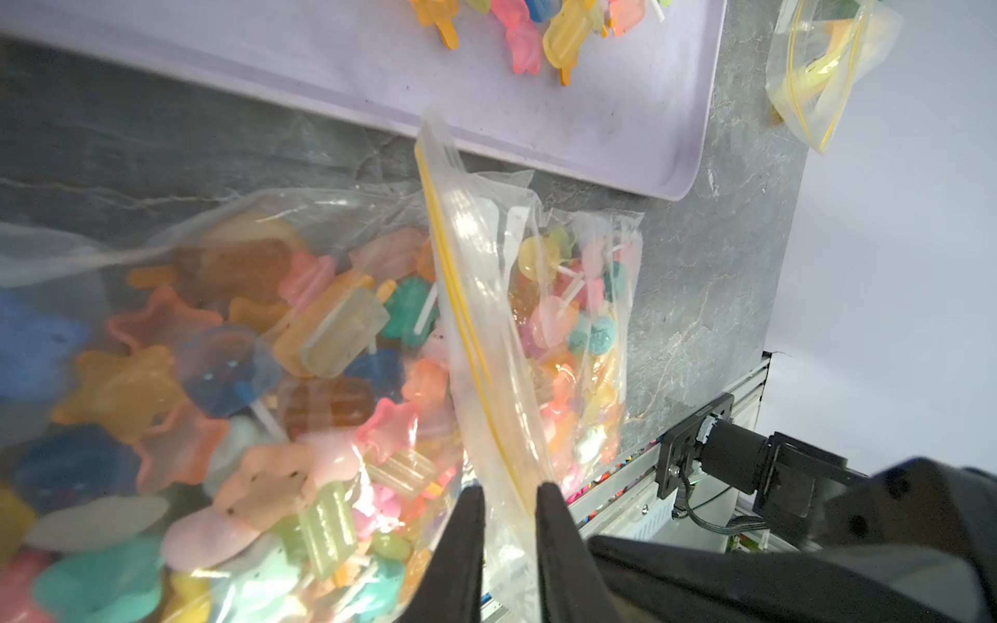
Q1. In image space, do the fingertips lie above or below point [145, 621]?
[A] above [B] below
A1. A

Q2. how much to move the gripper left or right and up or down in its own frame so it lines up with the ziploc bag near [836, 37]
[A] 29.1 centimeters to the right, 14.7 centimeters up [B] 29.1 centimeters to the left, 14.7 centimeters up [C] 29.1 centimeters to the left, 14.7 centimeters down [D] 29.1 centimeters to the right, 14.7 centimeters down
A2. A

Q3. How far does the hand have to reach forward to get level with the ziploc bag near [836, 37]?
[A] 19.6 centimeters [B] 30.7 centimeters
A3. B

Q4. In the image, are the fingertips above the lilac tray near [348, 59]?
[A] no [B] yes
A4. A

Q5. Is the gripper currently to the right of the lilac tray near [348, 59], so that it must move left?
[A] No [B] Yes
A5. B

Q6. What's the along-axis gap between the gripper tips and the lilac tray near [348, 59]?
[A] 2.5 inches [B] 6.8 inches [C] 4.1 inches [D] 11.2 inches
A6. A

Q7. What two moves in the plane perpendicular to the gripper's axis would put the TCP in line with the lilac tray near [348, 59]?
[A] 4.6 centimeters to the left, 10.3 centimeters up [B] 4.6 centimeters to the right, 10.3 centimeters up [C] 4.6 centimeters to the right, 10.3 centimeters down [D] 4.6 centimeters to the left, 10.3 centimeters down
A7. A

